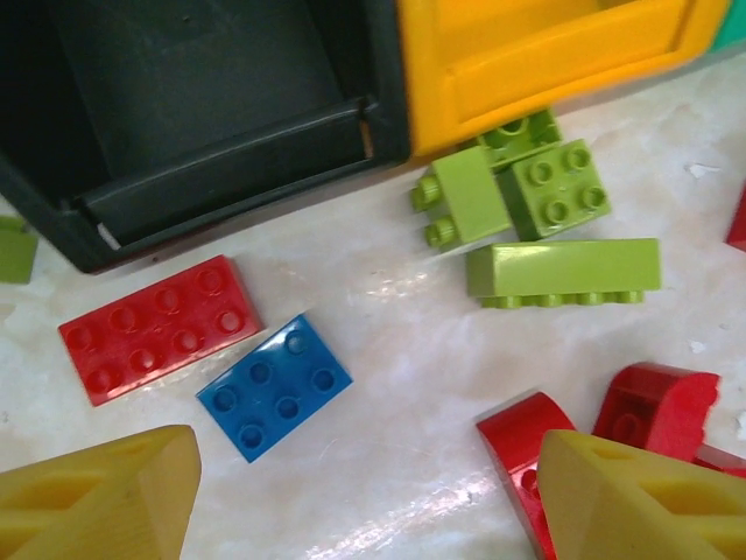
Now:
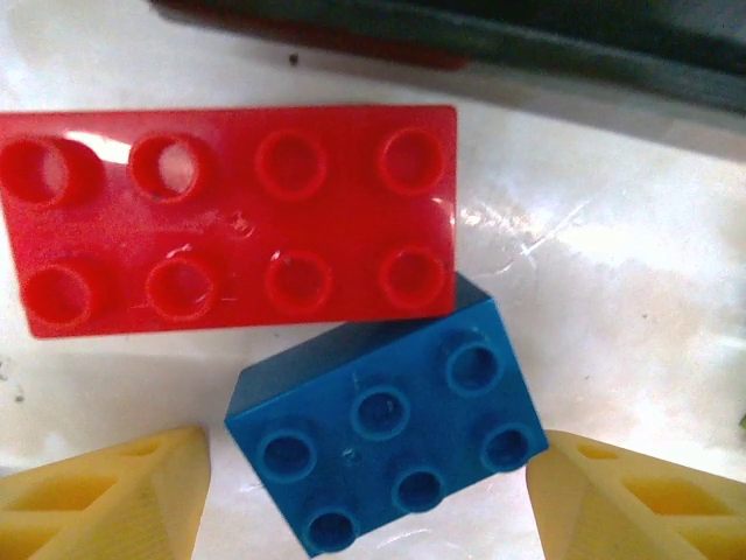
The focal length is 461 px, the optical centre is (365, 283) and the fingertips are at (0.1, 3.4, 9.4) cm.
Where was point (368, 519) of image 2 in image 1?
[269, 429]
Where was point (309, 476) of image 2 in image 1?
[236, 409]
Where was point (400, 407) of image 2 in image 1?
[267, 368]
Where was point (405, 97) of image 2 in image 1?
[208, 249]
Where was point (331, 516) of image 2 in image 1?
[250, 429]
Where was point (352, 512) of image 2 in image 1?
[260, 426]
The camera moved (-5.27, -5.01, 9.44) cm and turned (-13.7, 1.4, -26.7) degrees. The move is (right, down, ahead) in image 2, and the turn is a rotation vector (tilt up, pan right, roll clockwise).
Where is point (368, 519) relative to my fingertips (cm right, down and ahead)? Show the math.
In image 1: (269, 429)
Lens distortion: small
Without the rotation = (269, 429) rotated by (13.7, -1.4, 26.7) degrees = (232, 260)
Parallax in y = 260 - 519 = -259 px
Pixels from centre = 260 - 283 = -23 px
Depth = (focal length * move down - pixels from centre * move ahead) / parallax = (461 * (-5.01) - (-23) * 9.44) / (-259) = (-2309.61 - (-217.12)) / (-259) = -2092.49 / (-259) = 8.1 cm
Right of the camera = (x - centre x) * depth / focal length = (368 - 365) * 8.1 / 461 = 0.1 cm
Down from the camera = (y - centre y) * depth / focal length = (519 - 283) * 8.1 / 461 = 4.1 cm
Offset = (right, down, depth) - fingertips = (0.1, 4.1, 8.1) - (0.1, 3.4, 9.4) = (0.0, 0.7, -1.3) cm
Is that point where the fingertips would close? yes
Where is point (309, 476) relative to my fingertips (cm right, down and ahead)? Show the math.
In image 1: (236, 409)
Lens distortion: small
Without the rotation = (236, 409) rotated by (13.7, -1.4, 26.7) degrees = (209, 228)
Parallax in y = 228 - 476 = -248 px
Pixels from centre = 228 - 283 = -55 px
Depth = (focal length * move down - pixels from centre * move ahead) / parallax = (461 * (-5.01) - (-55) * 9.44) / (-248) = (-2309.61 - (-519.2)) / (-248) = -1790.41 / (-248) = 7.2 cm
Right of the camera = (x - centre x) * depth / focal length = (309 - 365) * 7.2 / 461 = -0.9 cm
Down from the camera = (y - centre y) * depth / focal length = (476 - 283) * 7.2 / 461 = 3.0 cm
Offset = (right, down, depth) - fingertips = (-0.9, 3.0, 7.2) - (0.1, 3.4, 9.4) = (-1.0, -0.4, -2.2) cm
Is that point where the fingertips would close? maybe
